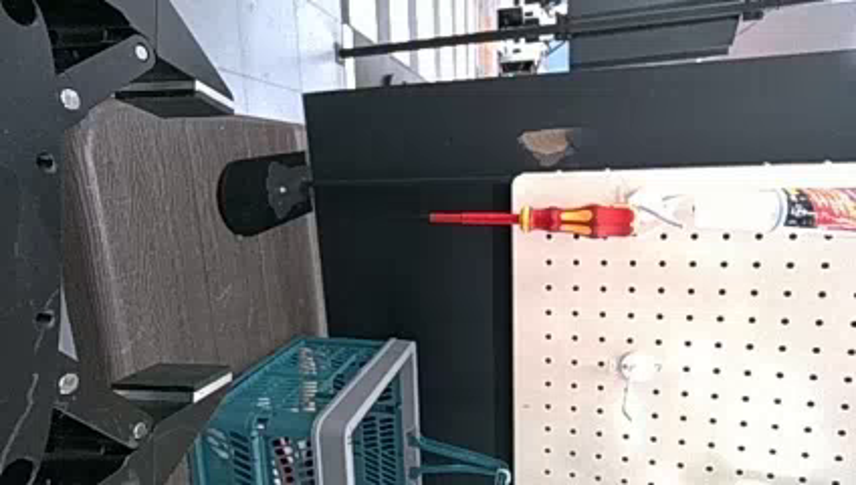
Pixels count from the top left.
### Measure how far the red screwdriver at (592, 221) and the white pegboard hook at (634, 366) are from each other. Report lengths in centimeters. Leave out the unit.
20.6

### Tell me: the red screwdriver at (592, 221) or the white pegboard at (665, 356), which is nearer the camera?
red screwdriver

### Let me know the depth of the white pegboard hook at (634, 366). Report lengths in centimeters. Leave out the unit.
47.9

